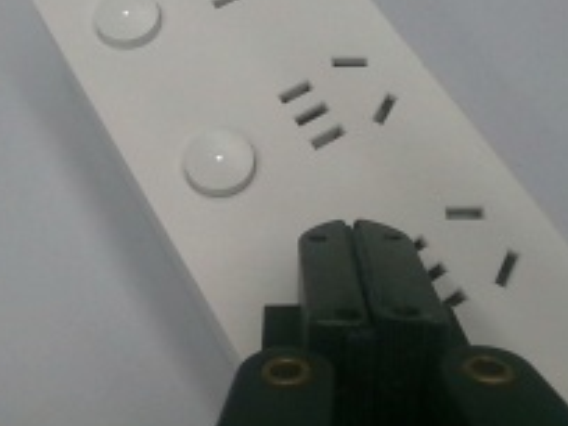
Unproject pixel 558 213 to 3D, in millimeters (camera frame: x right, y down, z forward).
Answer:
(71, 0, 156)

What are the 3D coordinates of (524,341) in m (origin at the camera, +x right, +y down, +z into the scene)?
(0.045, 0.024, 0.112)

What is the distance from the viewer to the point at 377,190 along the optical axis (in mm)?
123

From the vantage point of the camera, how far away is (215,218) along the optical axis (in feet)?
0.391

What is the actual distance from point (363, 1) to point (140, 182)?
6.6 cm

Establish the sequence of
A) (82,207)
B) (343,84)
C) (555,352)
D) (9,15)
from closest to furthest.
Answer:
(555,352), (343,84), (82,207), (9,15)

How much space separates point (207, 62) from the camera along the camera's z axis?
0.435 ft

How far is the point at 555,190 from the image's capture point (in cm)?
15.8

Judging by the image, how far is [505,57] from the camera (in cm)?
17.3

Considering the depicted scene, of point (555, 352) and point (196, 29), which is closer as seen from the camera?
point (555, 352)

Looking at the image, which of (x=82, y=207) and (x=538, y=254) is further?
(x=82, y=207)

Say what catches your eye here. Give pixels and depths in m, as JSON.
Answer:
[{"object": "strip", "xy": [363, 109], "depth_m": 0.129}]

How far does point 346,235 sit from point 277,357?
2.7 cm

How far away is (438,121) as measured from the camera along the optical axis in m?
0.129

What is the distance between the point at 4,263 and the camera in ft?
0.483

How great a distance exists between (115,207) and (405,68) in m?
0.078

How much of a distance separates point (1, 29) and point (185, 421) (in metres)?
0.121

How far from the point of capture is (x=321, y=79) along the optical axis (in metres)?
0.132
